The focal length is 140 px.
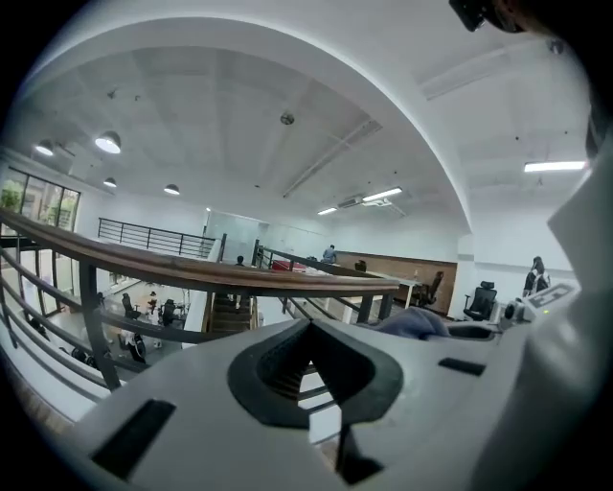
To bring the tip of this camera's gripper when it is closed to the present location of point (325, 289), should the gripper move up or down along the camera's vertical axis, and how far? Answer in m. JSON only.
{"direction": "down", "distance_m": 0.098}

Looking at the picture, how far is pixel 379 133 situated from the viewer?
2228 mm

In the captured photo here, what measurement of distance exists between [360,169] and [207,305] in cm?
579.2

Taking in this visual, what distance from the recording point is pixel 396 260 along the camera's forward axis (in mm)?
4485

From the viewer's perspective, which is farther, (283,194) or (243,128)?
(283,194)

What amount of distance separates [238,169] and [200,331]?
17.649 ft

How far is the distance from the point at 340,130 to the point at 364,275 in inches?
122.60

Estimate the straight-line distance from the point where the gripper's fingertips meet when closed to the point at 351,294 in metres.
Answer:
0.533

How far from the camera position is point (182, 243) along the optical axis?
4.937 meters

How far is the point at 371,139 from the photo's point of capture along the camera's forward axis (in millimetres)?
2436

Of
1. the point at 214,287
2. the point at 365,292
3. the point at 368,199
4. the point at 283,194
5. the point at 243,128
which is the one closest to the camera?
the point at 214,287

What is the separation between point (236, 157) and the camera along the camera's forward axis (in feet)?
13.214

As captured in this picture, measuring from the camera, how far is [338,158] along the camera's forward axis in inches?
130.87

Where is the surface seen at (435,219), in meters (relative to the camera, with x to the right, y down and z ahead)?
(3.620, -0.823, 3.381)

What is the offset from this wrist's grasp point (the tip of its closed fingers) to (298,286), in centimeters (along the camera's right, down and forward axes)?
(-4.7, 7.4, 35.4)

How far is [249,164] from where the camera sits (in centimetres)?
443.2

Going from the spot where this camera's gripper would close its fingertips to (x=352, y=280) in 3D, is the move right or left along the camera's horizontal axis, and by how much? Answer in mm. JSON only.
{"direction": "right", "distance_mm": 170}

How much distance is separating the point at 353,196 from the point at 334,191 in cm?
74.3

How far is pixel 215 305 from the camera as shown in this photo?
4141 millimetres

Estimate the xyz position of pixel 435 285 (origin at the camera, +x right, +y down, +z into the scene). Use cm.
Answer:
(321.3, 97.2, 297.0)

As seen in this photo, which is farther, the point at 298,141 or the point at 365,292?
the point at 298,141

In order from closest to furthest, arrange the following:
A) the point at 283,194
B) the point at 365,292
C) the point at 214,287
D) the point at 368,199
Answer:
the point at 214,287, the point at 365,292, the point at 368,199, the point at 283,194

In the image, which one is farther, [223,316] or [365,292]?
[223,316]

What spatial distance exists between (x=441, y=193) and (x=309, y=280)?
4.810m

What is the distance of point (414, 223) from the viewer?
4.003 metres

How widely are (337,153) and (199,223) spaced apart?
6.144m

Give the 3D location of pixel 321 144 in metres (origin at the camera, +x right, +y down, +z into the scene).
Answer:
(0.273, -2.525, 3.094)
